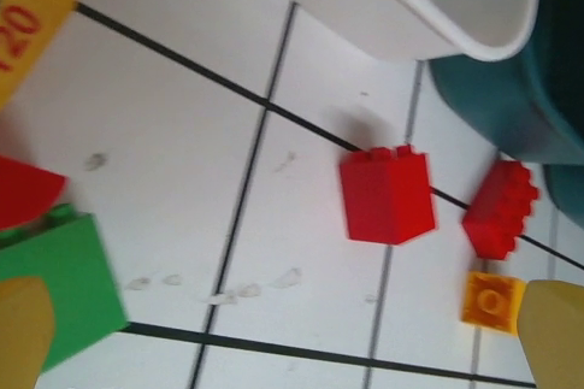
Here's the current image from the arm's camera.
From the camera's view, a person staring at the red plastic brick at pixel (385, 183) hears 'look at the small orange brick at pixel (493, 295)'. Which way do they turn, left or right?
Right
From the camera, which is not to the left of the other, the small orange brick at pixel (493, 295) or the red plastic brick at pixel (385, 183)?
The small orange brick
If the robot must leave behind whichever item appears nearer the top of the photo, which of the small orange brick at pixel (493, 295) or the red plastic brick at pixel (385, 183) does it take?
The small orange brick
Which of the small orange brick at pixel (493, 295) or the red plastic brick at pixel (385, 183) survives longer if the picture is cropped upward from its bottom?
The red plastic brick
